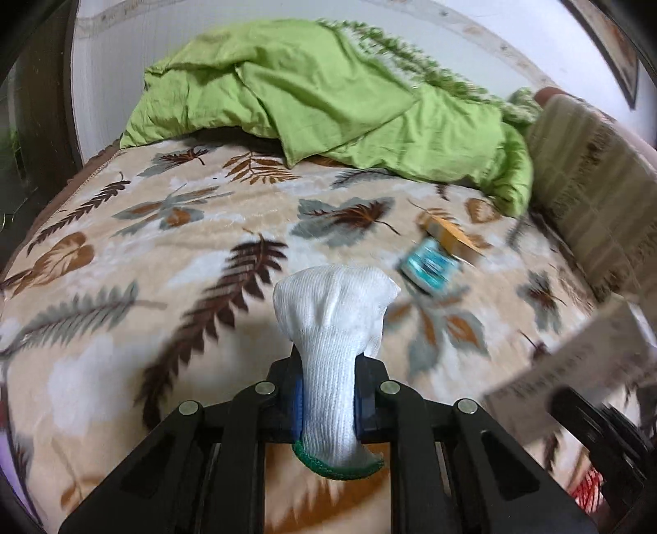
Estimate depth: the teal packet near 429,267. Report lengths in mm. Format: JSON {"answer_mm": 281}
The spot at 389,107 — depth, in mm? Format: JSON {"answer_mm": 441}
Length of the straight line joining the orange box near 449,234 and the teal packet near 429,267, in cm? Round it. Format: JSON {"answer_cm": 6}
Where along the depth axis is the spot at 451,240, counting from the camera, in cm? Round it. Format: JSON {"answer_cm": 29}
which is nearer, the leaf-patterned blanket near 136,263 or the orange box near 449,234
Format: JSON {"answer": "leaf-patterned blanket"}
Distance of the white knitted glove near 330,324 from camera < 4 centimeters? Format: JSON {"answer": false}
